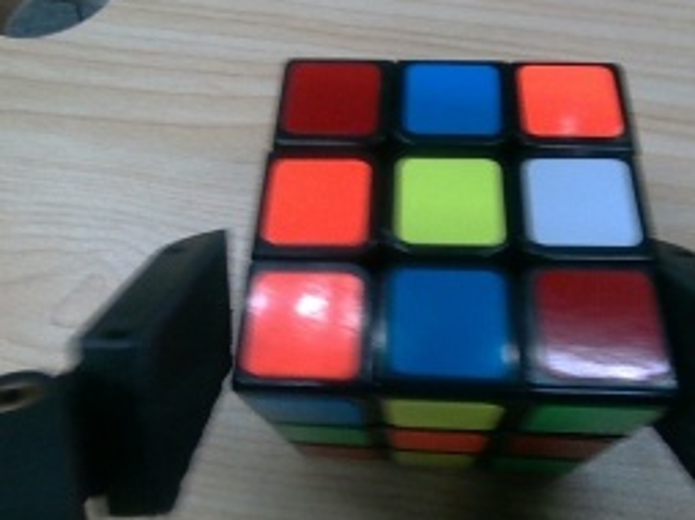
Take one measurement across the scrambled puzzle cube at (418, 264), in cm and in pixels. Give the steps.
Actual size ≈ 5.0 cm
Endpoints: (255, 261), (652, 269)
Size in pixels = √((652 − 255)² + (269 − 261)²) = 397 px
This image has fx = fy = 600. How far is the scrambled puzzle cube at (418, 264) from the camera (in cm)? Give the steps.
Depth = focal length × actual size / size in pixels = 600 × 5.0 / 397 = 7.6 cm
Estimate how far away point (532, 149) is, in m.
0.084
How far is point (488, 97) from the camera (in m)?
0.088
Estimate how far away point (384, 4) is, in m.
0.187
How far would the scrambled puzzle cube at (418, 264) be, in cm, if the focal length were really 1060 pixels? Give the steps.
Depth = focal length × actual size / size in pixels = 1060 × 5.0 / 397 = 13.4 cm
